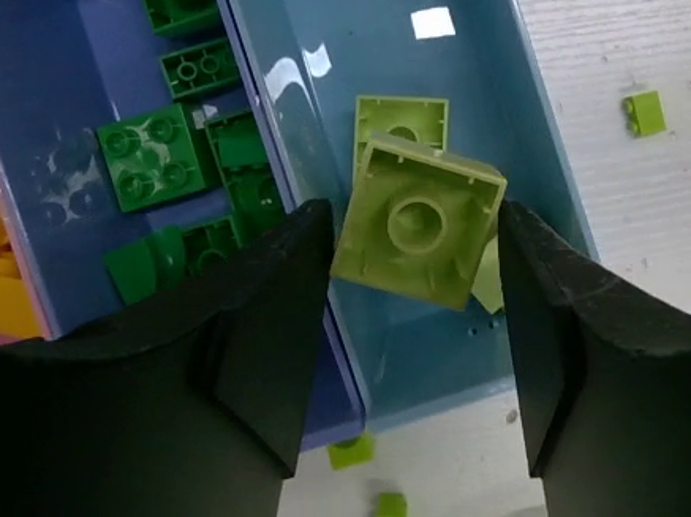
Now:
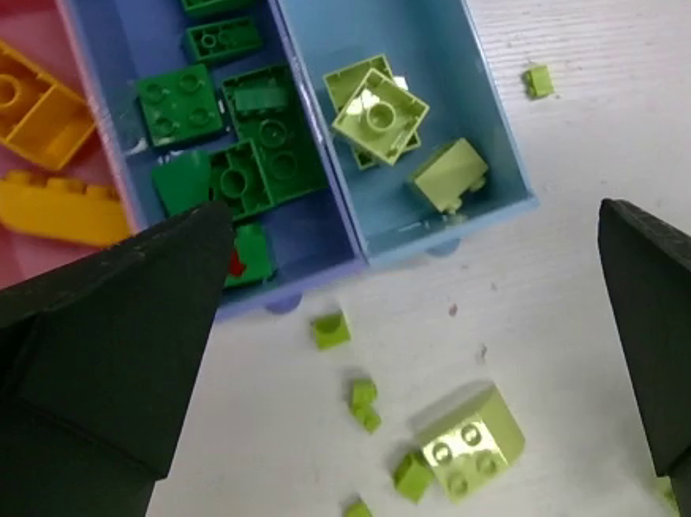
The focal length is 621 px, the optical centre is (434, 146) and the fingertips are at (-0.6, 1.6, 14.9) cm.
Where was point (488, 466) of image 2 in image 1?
out of view
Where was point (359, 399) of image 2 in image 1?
[385, 510]
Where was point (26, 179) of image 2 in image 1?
out of view
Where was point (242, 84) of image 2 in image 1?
[228, 129]
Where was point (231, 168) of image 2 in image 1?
[211, 248]
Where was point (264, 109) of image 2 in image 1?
[257, 164]
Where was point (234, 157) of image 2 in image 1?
[214, 234]
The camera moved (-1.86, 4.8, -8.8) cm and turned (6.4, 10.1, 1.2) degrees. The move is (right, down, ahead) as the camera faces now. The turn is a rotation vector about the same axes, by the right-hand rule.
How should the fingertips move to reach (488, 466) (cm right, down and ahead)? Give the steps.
In image 1: out of view, so can't triangulate
Depth ≈ 29.3 cm
Right of the camera ≈ 2.6 cm
Down from the camera ≈ 15.3 cm
From the fingertips = (right, down, depth) − fingertips = (2.6, 15.3, 29.3) − (-0.6, 1.6, 14.9) = (3.2, 13.7, 14.4) cm
Between the fingers? no
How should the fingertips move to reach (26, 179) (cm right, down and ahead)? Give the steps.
In image 1: out of view, so can't triangulate
Depth ≈ 25.7 cm
Right of the camera ≈ -17.1 cm
Down from the camera ≈ 1.4 cm
From the fingertips = (right, down, depth) − fingertips = (-17.1, 1.4, 25.7) − (-0.6, 1.6, 14.9) = (-16.5, -0.2, 10.8) cm
Between the fingers? no
